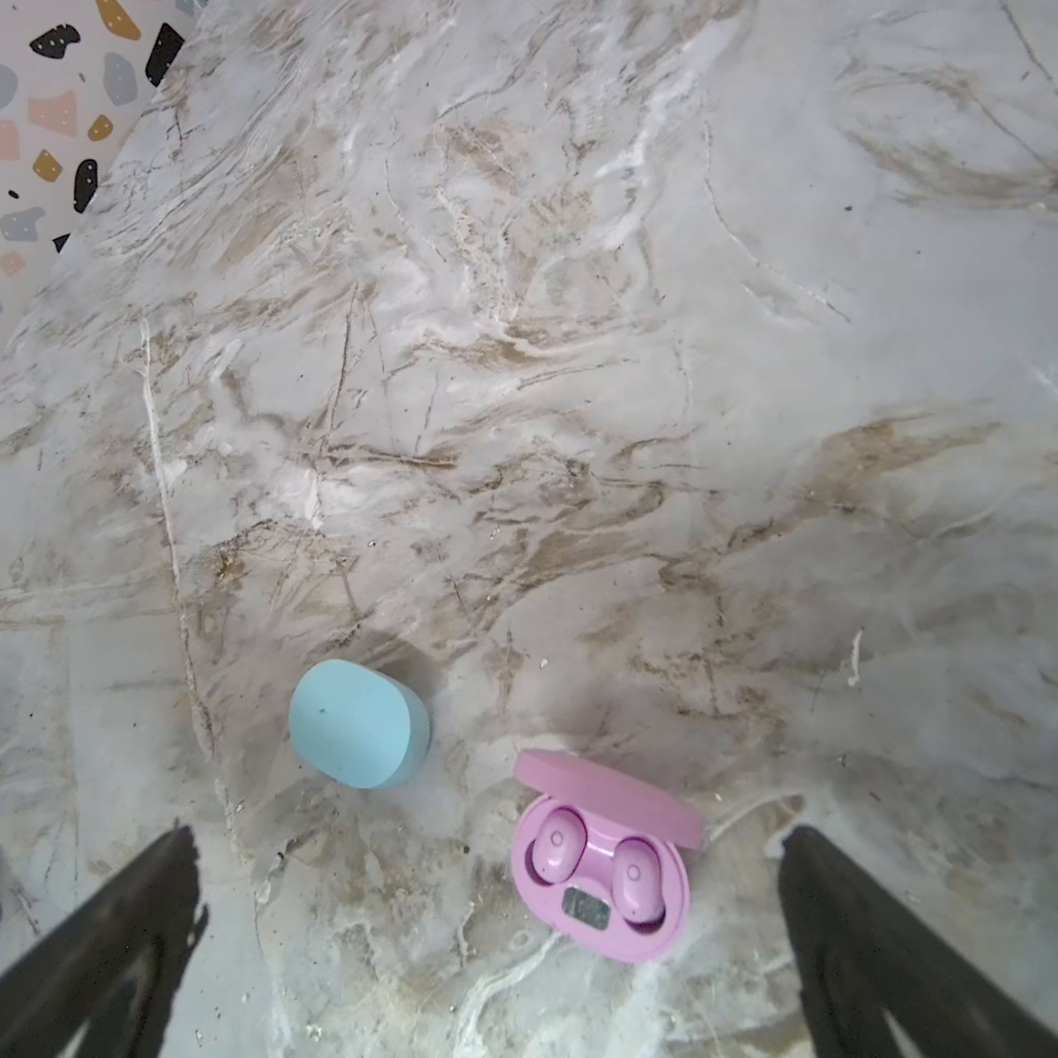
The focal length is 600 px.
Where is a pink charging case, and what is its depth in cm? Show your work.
Location: (599, 901)
Endpoints: (516, 827), (689, 892)
Size in the image = sqrt((689 - 516)^2 + (892 - 827)^2) = 185 px
Physical size: about 5.8 cm
Distance from the camera = focal length * physical size / size in the image = 600 * 5.8 / 185 = 18.8 cm
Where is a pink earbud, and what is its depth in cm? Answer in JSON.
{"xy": [558, 846], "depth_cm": 20.2}
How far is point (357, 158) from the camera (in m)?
0.393
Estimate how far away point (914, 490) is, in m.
0.214
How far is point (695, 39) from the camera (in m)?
0.321
